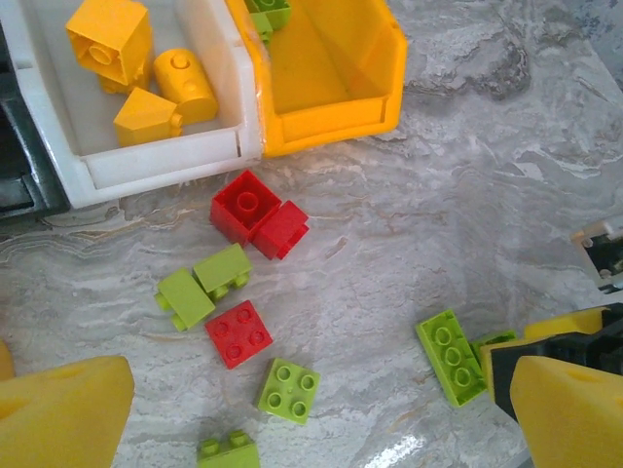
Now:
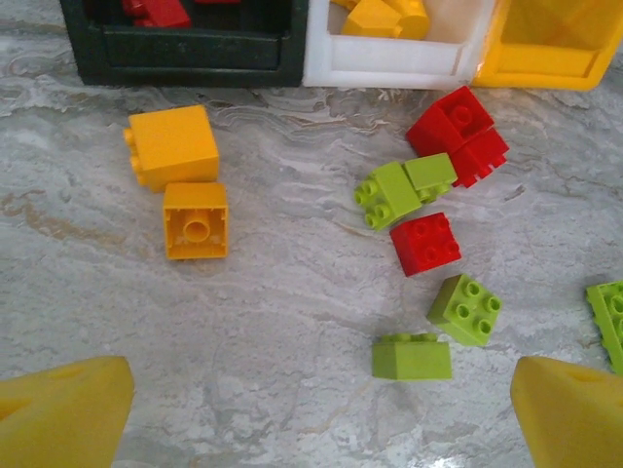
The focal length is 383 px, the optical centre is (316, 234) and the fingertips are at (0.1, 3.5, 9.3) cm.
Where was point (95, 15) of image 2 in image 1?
out of view
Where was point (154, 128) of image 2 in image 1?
out of view
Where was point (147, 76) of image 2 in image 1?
out of view
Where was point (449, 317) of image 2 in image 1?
[263, 408]
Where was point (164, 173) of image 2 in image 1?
out of view
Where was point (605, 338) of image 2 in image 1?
[435, 370]
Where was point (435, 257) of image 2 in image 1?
[241, 353]
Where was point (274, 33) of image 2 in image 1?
[15, 171]
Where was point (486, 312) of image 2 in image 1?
[303, 391]
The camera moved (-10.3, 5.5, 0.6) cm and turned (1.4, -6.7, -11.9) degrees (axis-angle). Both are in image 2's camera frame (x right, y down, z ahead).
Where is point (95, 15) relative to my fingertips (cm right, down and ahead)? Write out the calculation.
Same point in image 1: out of view, so can't triangulate
Depth ≈ 19.4 cm
Right of the camera ≈ -11.3 cm
Down from the camera ≈ -11.3 cm
From the fingertips = (right, down, depth) − fingertips = (-11.3, -11.3, 19.4) − (0.1, 3.5, 9.3) = (-11.4, -14.8, 10.1) cm
Between the fingers? no
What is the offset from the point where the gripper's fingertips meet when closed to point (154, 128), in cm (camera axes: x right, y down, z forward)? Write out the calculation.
Same point in image 1: out of view, so can't triangulate
Depth ≈ 19.5 cm
Right of the camera = (x − centre x) × depth ÷ focal length = (154 − 316) × 19.5 ÷ 383 = -8.2 cm
Down from the camera = (y − centre y) × depth ÷ focal length = (128 − 234) × 19.5 ÷ 383 = -5.4 cm
From the fingertips = (right, down, depth) − fingertips = (-8.2, -5.4, 19.5) − (0.1, 3.5, 9.3) = (-8.3, -8.9, 10.2) cm
Between the fingers? no
